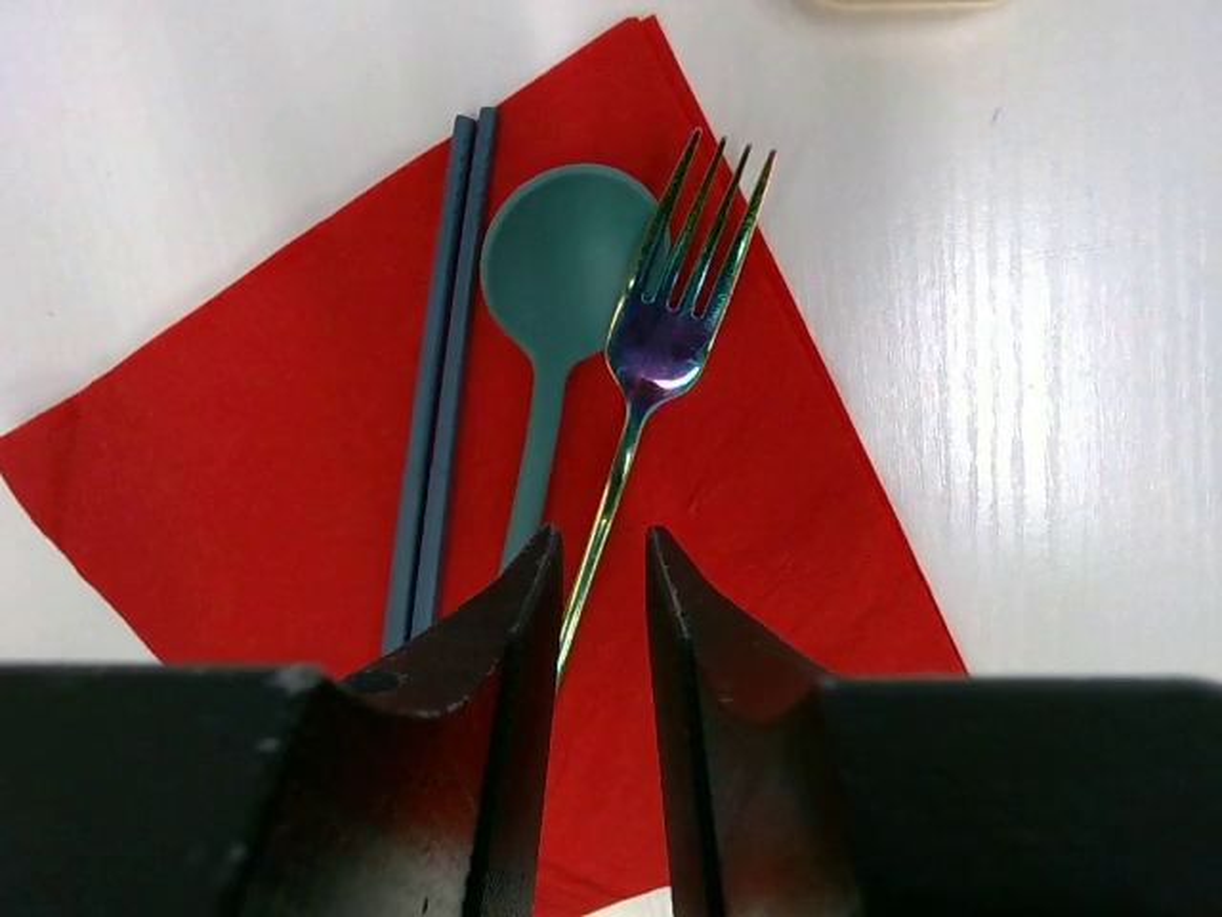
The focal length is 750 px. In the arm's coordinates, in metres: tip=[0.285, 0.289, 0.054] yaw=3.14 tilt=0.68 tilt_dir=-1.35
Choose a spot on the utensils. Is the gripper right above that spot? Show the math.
Utensils: pixel (554, 363)
Where the gripper would land: (631, 495)
Error right in the image: about -0.018 m
Error up in the image: about 0.033 m
Image right, in the arm's axes = (cos(yaw), sin(yaw)) = (cos(3.14), sin(3.14)) = (-1.000, 0.002)
Image up, in the arm's axes = (-sin(yaw), cos(yaw)) = (-0.002, -1.000)
Move = error right * image right + error up * image up = -0.018 * (-1.000, 0.002) + 0.033 * (-0.002, -1.000) = (0.018, -0.033) m
Goal = tip + move = (0.285, 0.289) + (0.018, -0.033) = (0.303, 0.256) m
Distance to move = sqrt(0.018^2 + (-0.033)^2) = 0.038 m
Lined up (within 0.02 m)? 0.038 >= 0.02, so no
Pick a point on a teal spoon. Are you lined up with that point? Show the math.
Teal spoon: pixel (564, 268)
Where the gripper would land: (631, 495)
Error right in the image: about -0.014 m
Error up in the image: about 0.055 m
Image right, in the arm's axes = (cos(yaw), sin(yaw)) = (cos(3.14), sin(3.14)) = (-1.000, 0.002)
Image up, in the arm's axes = (-sin(yaw), cos(yaw)) = (-0.002, -1.000)
Move = error right * image right + error up * image up = -0.014 * (-1.000, 0.002) + 0.055 * (-0.002, -1.000) = (0.014, -0.055) m
Goal = tip + move = (0.285, 0.289) + (0.014, -0.055) = (0.299, 0.234) m
Distance to move = sqrt(0.014^2 + (-0.055)^2) = 0.057 m
Lined up (within 0.02 m)? 0.057 >= 0.02, so no
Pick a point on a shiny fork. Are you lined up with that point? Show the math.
Shiny fork: pixel (669, 325)
Where the gripper would land: (631, 495)
Error right in the image: about 0.010 m
Error up in the image: about 0.042 m
Image right, in the arm's axes = (cos(yaw), sin(yaw)) = (cos(3.14), sin(3.14)) = (-1.000, 0.002)
Image up, in the arm's axes = (-sin(yaw), cos(yaw)) = (-0.002, -1.000)
Move = error right * image right + error up * image up = 0.010 * (-1.000, 0.002) + 0.042 * (-0.002, -1.000) = (-0.010, -0.042) m
Goal = tip + move = (0.285, 0.289) + (-0.010, -0.042) = (0.275, 0.247) m
Distance to move = sqrt((-0.010)^2 + (-0.042)^2) = 0.043 m
Lined up (within 0.02 m)? 0.043 >= 0.02, so no
